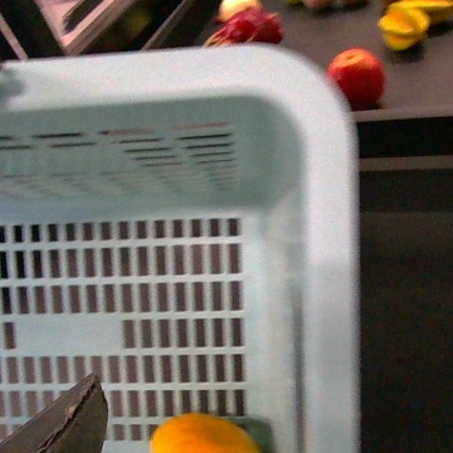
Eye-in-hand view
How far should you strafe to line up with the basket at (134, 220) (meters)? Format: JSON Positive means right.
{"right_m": -0.103}
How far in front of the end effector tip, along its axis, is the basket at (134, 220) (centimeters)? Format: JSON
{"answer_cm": 27.0}
